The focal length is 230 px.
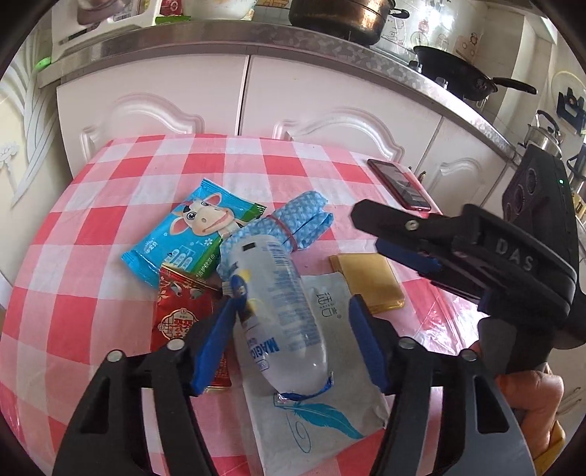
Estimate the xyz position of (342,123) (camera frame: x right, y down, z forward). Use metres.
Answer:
(0.088, -0.217, 0.368)

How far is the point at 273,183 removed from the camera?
0.268 meters

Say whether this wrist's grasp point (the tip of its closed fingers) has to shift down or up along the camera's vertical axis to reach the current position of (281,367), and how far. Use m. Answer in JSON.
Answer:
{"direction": "down", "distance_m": 0.023}

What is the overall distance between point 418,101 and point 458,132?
0.529 feet

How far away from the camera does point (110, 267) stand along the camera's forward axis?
0.146 m

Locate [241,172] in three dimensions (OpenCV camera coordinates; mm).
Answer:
(-68, -88, 271)

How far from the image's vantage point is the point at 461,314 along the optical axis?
0.192 m

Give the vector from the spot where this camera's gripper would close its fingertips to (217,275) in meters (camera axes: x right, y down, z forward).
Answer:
(-0.058, -0.009, 0.034)

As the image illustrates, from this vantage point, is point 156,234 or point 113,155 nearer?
point 156,234

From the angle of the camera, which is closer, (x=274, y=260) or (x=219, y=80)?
(x=274, y=260)

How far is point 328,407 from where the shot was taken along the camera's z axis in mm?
105

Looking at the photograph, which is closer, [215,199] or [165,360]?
[165,360]

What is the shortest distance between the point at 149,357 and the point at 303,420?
9.1 centimetres

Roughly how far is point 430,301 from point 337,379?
0.140 m

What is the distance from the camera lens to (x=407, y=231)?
0.334 ft

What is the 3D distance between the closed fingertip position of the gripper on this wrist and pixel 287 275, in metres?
0.019

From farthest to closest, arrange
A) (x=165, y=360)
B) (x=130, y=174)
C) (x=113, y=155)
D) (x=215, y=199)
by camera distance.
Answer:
(x=113, y=155), (x=130, y=174), (x=215, y=199), (x=165, y=360)

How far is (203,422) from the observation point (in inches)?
3.78

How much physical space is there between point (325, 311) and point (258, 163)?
0.221 meters

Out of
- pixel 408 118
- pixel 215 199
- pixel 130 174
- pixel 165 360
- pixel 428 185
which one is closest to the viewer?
pixel 165 360

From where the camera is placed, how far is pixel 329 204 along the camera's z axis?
0.862 ft

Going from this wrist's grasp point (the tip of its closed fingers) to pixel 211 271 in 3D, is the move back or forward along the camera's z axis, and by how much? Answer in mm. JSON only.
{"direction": "forward", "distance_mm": 30}

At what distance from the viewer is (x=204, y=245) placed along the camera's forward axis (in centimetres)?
16.4

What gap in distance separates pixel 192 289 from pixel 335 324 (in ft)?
0.327

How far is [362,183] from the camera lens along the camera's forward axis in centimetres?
31.9

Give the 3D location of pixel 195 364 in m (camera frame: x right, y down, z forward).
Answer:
(-0.036, 0.044, 0.067)
